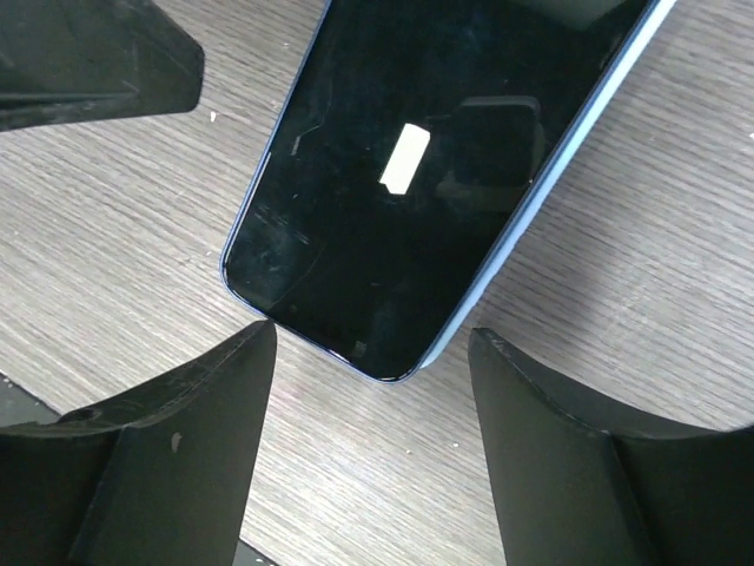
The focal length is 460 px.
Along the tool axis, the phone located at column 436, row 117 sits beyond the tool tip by 3 centimeters.
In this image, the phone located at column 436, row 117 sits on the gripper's right.
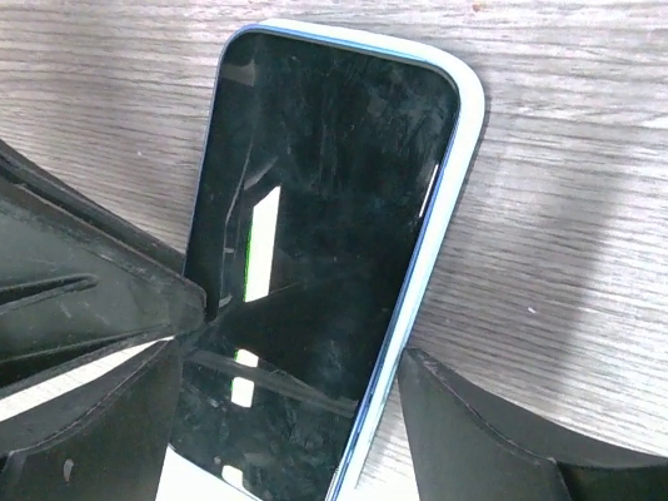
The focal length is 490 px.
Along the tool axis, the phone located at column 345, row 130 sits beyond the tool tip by 3 centimeters.
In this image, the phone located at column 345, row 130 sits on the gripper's right.
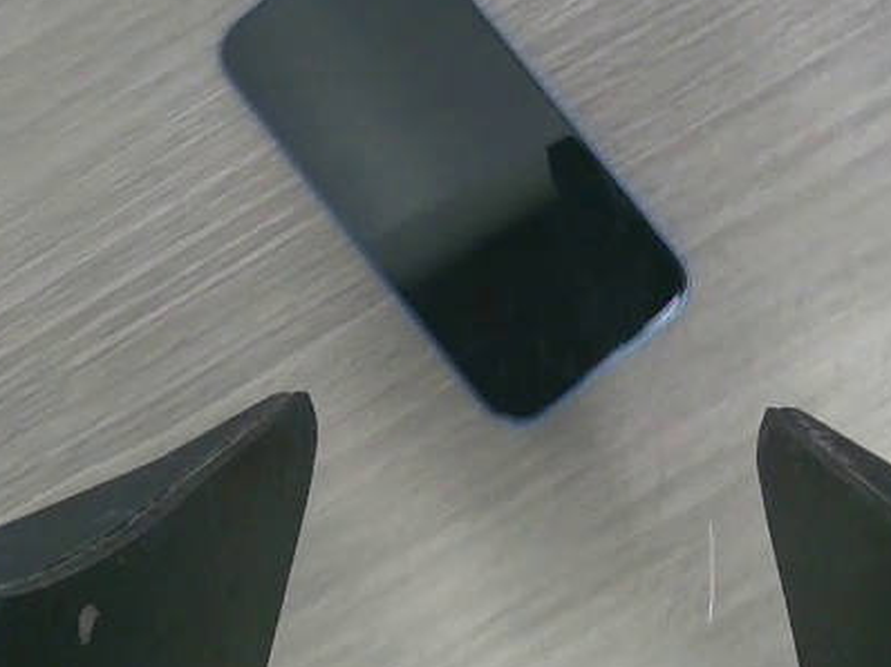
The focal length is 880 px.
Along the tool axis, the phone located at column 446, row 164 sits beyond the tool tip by 12 centimeters.
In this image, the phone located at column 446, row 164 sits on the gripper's left.
